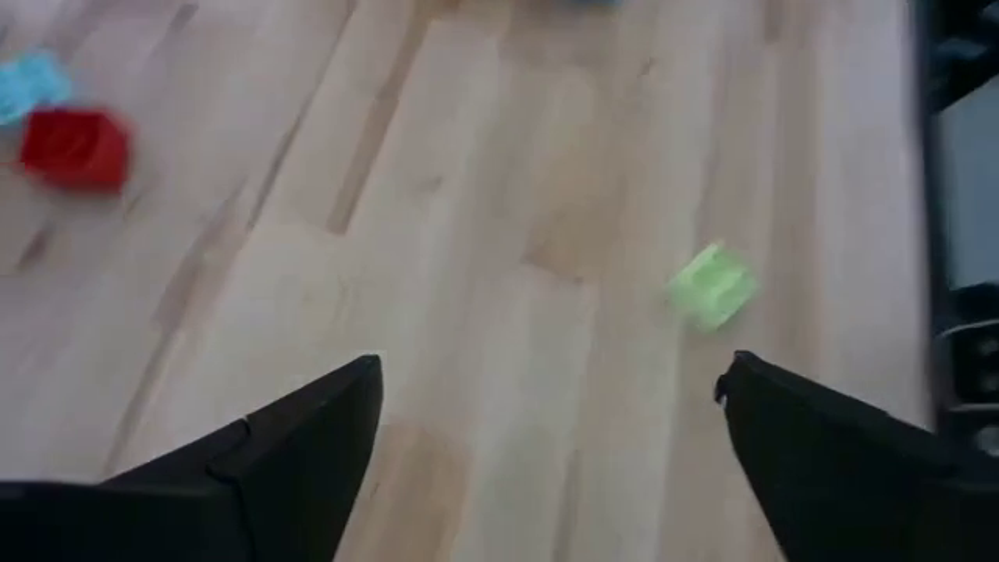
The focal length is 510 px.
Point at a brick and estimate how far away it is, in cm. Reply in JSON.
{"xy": [714, 284], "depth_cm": 24.8}
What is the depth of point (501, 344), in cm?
24.4
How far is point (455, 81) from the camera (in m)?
0.29
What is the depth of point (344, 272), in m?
0.24
